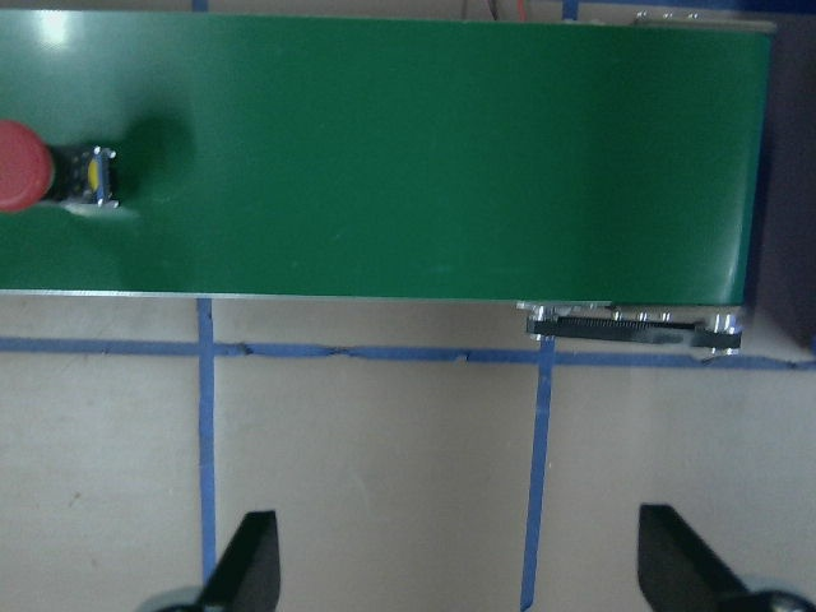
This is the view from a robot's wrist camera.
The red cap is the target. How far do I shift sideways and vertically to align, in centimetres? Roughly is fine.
left: 19 cm; up: 11 cm
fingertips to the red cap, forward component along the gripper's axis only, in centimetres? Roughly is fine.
12 cm
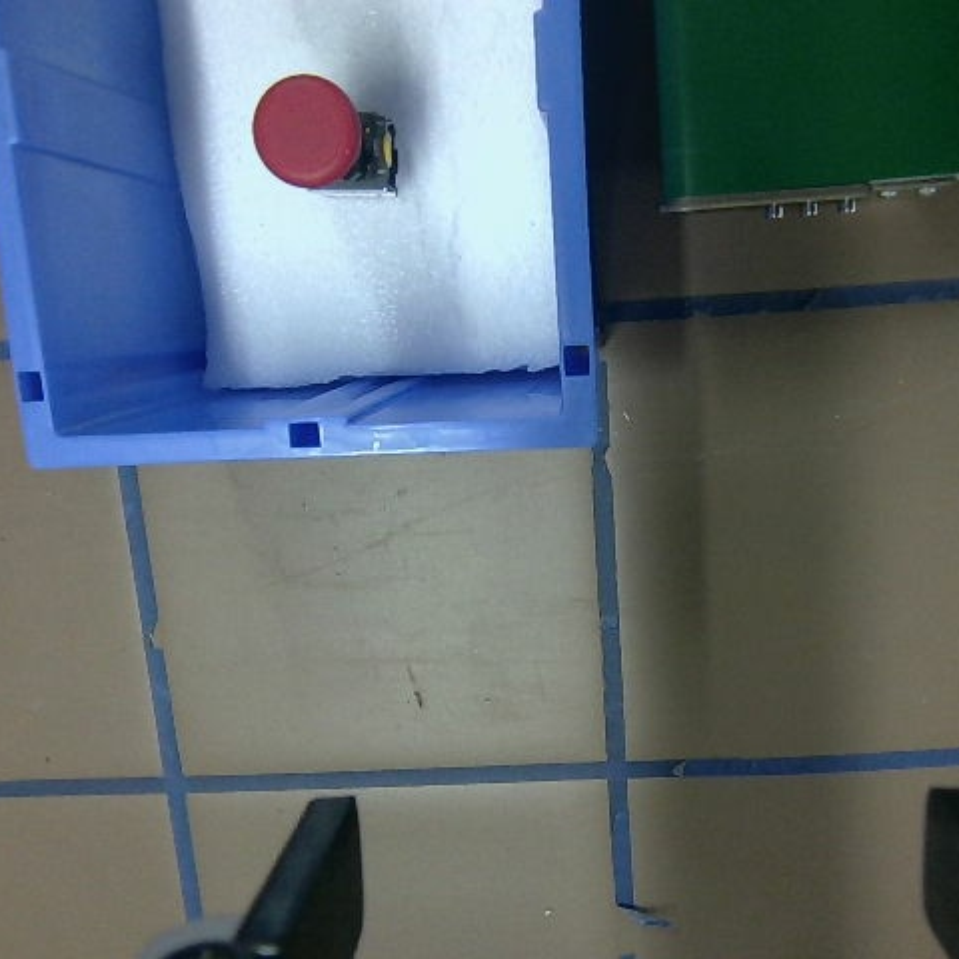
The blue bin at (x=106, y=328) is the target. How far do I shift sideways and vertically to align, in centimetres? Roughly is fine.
left: 19 cm; up: 9 cm
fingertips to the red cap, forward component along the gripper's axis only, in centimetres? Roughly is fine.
19 cm
